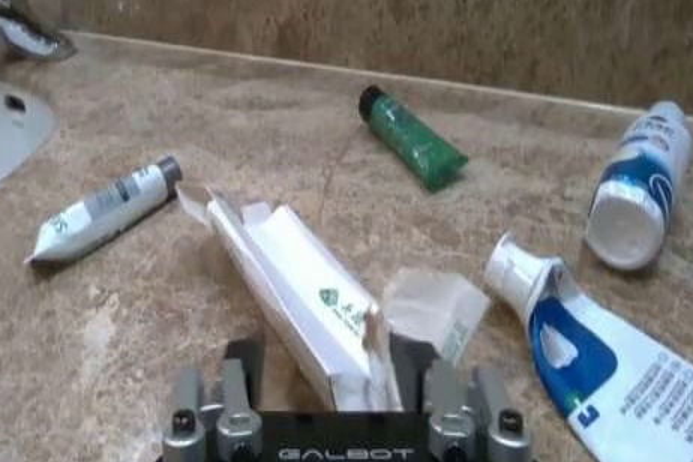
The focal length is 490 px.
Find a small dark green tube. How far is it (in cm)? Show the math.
Pixel: (417, 144)
Edge pixels: (359, 102), (454, 179)
Apparent size = sqrt((454 - 359)^2 + (179 - 102)^2) = 122 px
Actual size: about 9.6 cm
Depth = focal length * actual size / apparent size = 490 * 9.6 / 122 = 38.6 cm
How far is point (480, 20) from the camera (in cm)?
43.5
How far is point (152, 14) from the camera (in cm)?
63.7
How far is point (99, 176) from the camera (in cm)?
40.6
